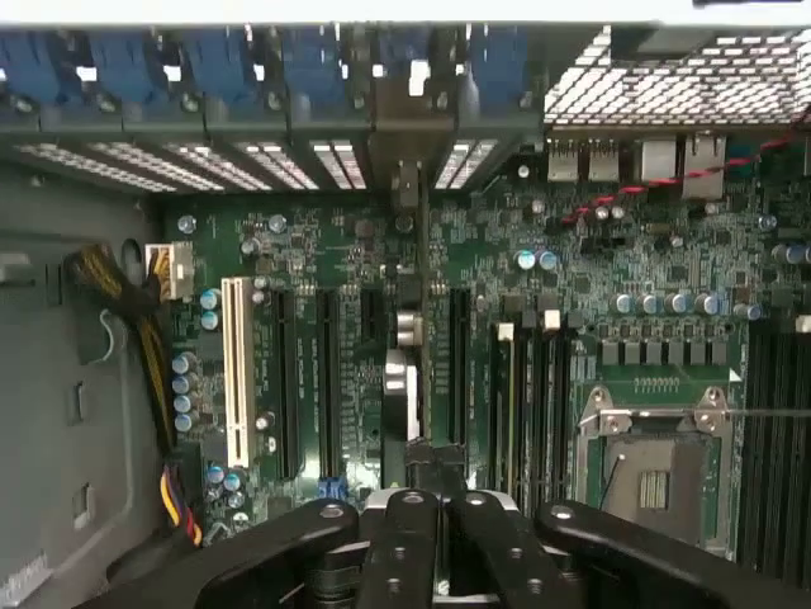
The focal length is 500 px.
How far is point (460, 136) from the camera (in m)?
0.13
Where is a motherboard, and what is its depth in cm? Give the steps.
Position in the image: (581, 343)
Edge pixels: (176, 375), (747, 353)
Size in the image = sqrt((747 - 176)**2 + (375 - 353)**2) = 571 px
Real size ~ 27.2 cm
Depth = focal length * real size / size in the image = 500 * 27.2 / 571 = 23.8 cm
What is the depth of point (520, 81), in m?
0.11
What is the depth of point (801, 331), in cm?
22.0
